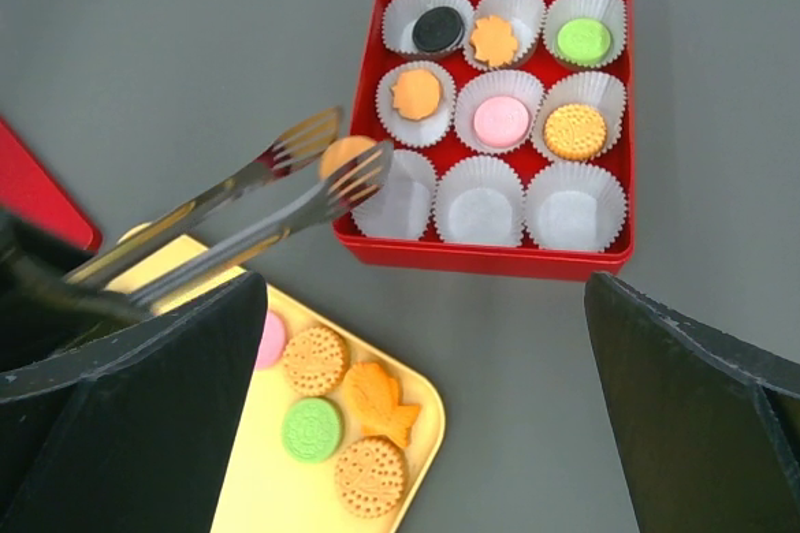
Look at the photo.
For a loop over y counting down from height-1 in top-left-origin pixel coordinates, which is reached first, the flower-shaped orange cookie at column 494, row 41 or the round orange cookie at column 576, row 130?
the round orange cookie
If a spotlight crossed the photo starting at the right edge, would it light the round orange cookie at column 576, row 130 before or after lighting the centre?
before
Where, left or right, would the round orange cookie at column 576, row 130 be in a left-right mirrored copy of the picture?
left
